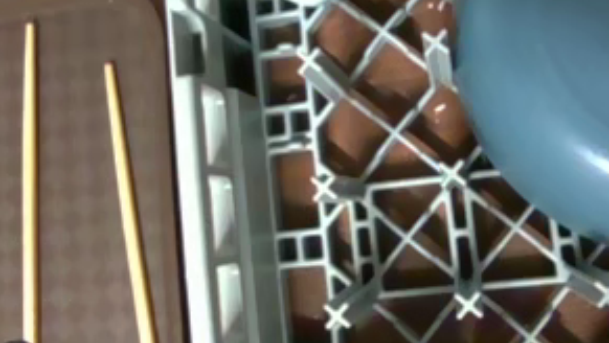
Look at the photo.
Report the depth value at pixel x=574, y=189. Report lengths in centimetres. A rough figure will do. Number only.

26

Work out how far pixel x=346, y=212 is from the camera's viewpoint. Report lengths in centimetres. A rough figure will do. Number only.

36

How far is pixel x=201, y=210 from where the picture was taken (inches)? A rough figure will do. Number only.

11

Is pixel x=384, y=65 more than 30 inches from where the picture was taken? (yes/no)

no

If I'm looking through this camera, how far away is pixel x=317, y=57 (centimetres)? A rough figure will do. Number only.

32

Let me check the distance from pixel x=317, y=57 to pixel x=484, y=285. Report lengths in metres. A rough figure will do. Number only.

0.14

